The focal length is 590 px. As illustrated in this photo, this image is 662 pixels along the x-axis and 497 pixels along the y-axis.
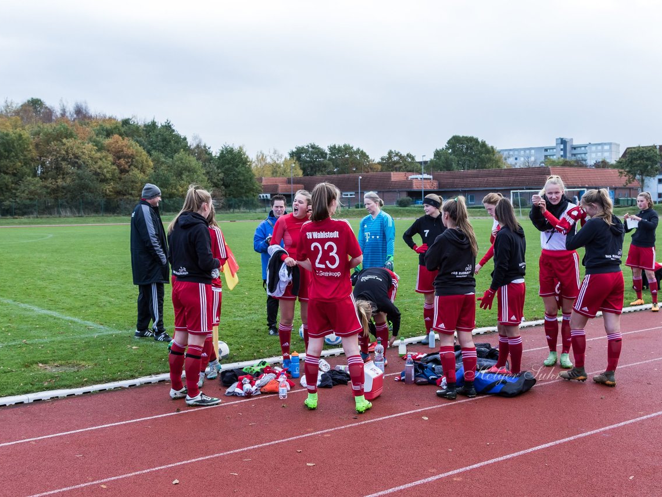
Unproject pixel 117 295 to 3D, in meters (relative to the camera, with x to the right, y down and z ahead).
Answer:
(-4.62, 1.01, 12.70)

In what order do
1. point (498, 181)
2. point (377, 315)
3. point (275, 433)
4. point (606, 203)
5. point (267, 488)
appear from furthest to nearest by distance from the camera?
1. point (498, 181)
2. point (377, 315)
3. point (606, 203)
4. point (275, 433)
5. point (267, 488)

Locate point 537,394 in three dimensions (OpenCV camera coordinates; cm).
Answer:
(217, 153, 623)

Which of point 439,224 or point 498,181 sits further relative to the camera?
point 498,181

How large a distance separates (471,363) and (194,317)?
2.86 m

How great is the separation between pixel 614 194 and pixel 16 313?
72686mm

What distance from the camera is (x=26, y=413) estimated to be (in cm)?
579

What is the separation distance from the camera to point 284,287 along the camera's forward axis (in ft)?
22.9

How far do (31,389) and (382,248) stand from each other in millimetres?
4565

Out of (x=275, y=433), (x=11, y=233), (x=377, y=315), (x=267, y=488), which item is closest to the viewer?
(x=267, y=488)

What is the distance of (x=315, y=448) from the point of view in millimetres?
4854

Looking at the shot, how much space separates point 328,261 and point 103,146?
61946 millimetres

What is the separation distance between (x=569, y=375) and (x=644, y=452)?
1943 mm

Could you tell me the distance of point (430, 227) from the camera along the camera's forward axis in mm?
7937

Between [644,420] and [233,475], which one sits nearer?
[233,475]

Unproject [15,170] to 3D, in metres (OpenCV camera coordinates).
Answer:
(-30.42, -7.49, 56.75)

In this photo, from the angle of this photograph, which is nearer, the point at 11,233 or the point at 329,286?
the point at 329,286

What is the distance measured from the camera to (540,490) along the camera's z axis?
4.11 metres

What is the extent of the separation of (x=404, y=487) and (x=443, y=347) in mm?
2147

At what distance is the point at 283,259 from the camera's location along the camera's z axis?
682 centimetres

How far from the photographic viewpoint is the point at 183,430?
529 cm

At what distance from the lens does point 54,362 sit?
7.52 metres

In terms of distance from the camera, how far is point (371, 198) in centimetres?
808
